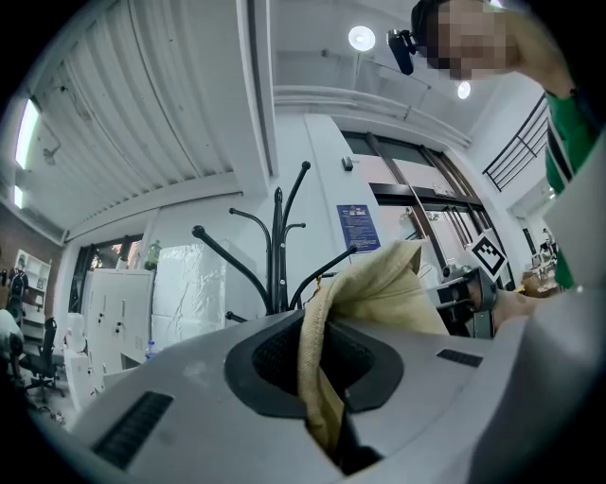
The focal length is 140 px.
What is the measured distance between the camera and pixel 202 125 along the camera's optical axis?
2.558ft

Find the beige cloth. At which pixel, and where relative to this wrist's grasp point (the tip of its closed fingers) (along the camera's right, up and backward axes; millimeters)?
(379,284), offset (52, 18, 3)

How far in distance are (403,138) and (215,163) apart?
4129mm

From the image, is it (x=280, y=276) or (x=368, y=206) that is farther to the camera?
(x=368, y=206)

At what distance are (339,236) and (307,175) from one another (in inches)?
30.36

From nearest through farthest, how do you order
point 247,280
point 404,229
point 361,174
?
point 247,280, point 361,174, point 404,229

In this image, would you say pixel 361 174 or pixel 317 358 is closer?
pixel 317 358

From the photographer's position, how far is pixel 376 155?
2.408 metres

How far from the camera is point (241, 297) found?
618 millimetres

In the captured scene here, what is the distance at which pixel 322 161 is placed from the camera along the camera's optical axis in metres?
1.539

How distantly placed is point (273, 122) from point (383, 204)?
64.41 inches

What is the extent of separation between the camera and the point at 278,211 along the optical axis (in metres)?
0.415

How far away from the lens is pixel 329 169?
1.473 metres

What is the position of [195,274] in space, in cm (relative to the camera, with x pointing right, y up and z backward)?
(-46.5, -14.1, -51.0)

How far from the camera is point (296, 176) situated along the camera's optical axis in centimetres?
141.4

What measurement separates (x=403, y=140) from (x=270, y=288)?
4.454m

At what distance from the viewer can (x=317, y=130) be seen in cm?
190.7

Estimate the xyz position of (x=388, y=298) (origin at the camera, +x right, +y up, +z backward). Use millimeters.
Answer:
(72, -49, -109)
